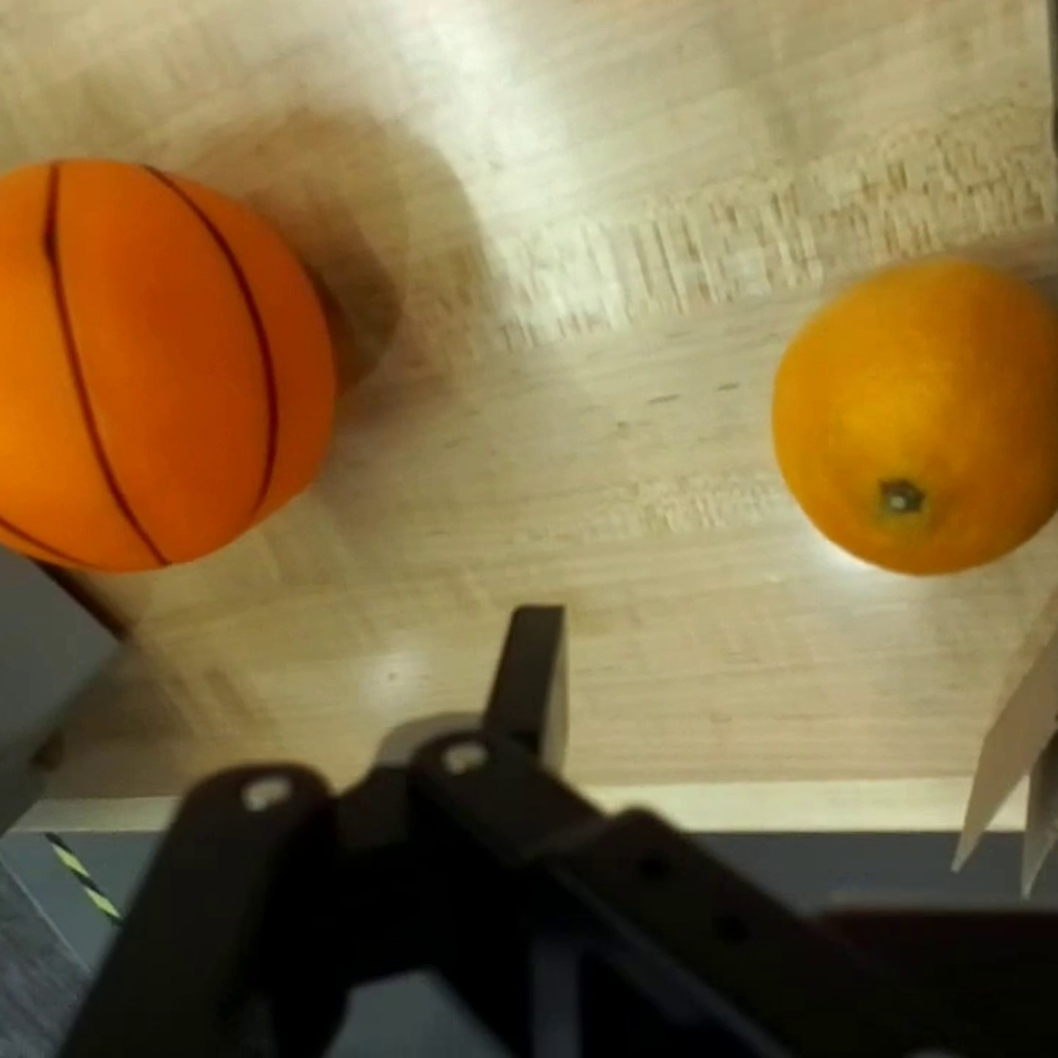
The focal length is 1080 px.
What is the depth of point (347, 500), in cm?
29.7
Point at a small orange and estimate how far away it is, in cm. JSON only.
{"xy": [922, 416], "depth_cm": 16.9}
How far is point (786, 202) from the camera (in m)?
0.215
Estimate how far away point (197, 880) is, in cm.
9.3
